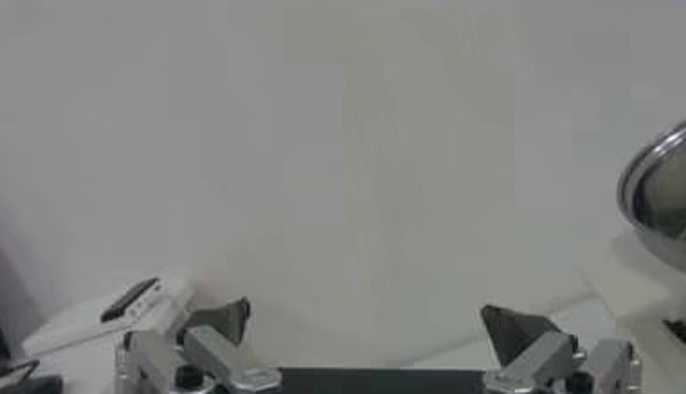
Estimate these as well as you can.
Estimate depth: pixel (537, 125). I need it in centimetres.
63.6 centimetres.
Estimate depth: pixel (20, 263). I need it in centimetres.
76.7 centimetres.
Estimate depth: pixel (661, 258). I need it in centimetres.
33.7 centimetres.
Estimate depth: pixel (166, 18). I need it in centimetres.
65.7 centimetres.
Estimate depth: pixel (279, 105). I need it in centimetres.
66.7 centimetres.
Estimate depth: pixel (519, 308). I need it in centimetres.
69.7 centimetres.
